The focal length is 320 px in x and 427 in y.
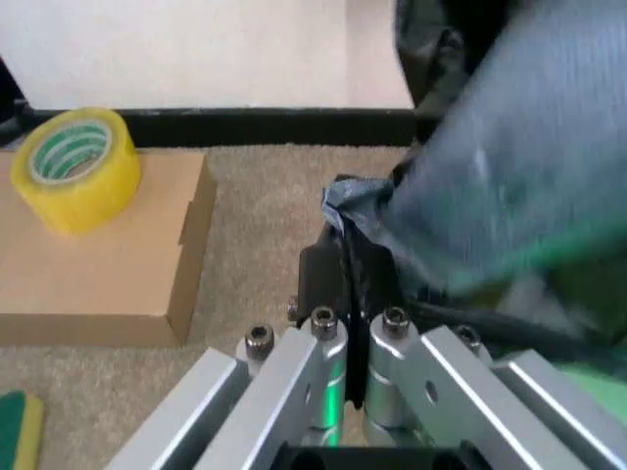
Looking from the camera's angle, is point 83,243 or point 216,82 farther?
point 216,82

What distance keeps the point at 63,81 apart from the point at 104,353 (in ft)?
1.08

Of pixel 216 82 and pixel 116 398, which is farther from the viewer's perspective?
pixel 216 82

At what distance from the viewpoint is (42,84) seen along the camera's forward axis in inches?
18.74

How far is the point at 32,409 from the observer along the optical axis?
31.0cm

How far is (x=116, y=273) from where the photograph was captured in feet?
1.13

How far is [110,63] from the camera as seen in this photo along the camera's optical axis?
1.488ft

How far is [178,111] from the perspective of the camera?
1.641 feet

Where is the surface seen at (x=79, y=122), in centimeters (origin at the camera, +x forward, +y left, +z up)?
(40.3, 29.6, 11.1)

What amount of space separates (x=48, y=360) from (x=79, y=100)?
307mm

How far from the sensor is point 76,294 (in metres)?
0.33

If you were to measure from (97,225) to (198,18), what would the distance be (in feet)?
0.77

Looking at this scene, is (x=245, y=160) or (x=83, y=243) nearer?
(x=83, y=243)

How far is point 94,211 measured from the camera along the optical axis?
36.8 centimetres

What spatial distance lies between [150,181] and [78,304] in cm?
13.7

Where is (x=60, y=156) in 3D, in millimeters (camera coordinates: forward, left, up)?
(401, 320, 79)

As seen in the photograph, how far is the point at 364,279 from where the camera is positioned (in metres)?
0.10
